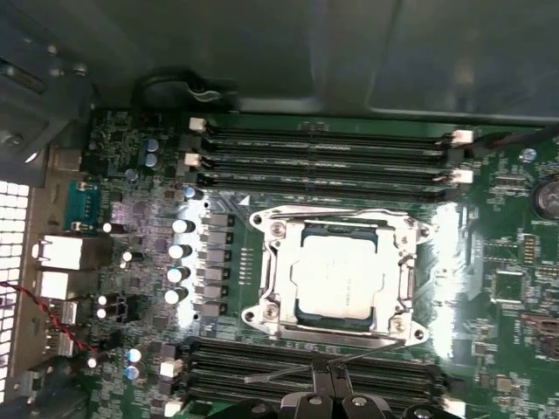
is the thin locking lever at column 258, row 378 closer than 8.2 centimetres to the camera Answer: No.
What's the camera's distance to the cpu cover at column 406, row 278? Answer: About 18.6 centimetres.
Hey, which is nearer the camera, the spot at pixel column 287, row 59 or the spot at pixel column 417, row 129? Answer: The spot at pixel column 287, row 59.
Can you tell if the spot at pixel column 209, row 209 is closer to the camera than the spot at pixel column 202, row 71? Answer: No.
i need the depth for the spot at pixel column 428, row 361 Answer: About 18.7 centimetres.
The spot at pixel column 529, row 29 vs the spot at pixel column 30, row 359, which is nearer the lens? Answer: The spot at pixel column 529, row 29.
